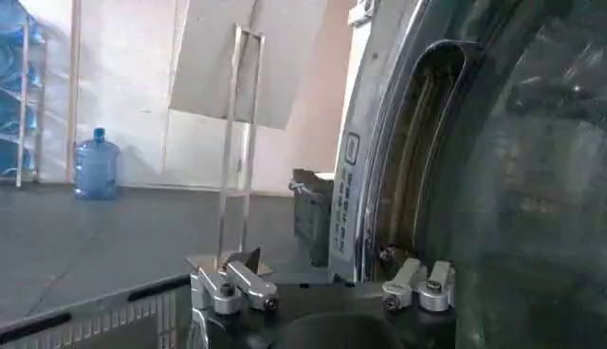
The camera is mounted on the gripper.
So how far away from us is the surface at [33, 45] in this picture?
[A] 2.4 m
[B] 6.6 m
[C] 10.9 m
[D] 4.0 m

A

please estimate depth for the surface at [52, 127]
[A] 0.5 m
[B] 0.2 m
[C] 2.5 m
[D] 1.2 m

C

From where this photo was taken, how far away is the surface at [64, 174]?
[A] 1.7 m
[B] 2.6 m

B

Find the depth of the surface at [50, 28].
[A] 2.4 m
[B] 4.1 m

A

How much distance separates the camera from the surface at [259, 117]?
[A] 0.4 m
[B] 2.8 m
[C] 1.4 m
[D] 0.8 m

C

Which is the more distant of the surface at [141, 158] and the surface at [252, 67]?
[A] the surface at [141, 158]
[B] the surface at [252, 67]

A

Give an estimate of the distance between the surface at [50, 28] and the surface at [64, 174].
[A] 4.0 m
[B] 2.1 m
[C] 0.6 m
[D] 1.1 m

D

